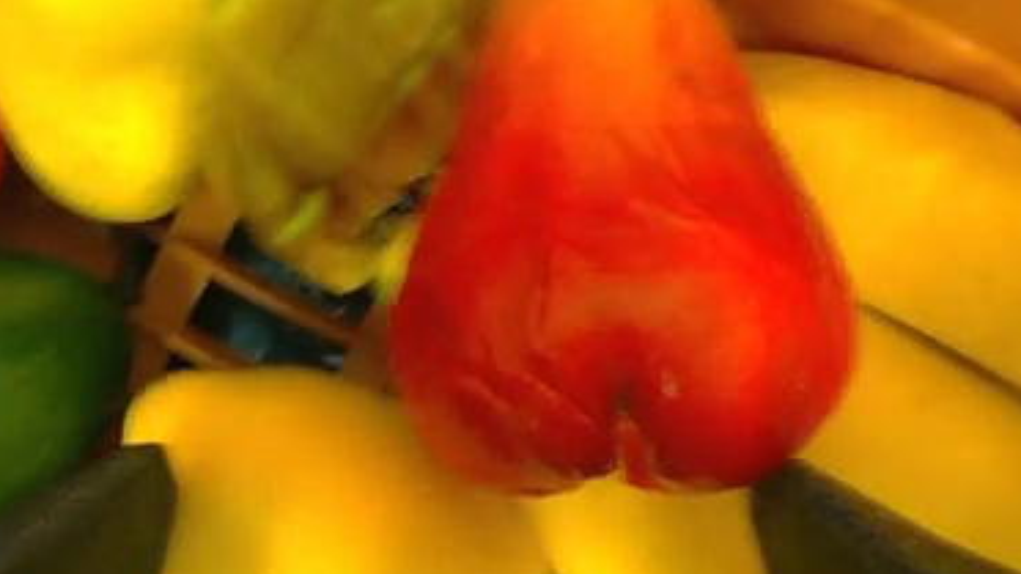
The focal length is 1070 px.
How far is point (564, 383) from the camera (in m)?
0.12
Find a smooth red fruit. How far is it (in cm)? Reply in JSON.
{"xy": [624, 300], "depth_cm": 12.1}
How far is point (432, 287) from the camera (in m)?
0.13
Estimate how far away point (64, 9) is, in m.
0.14
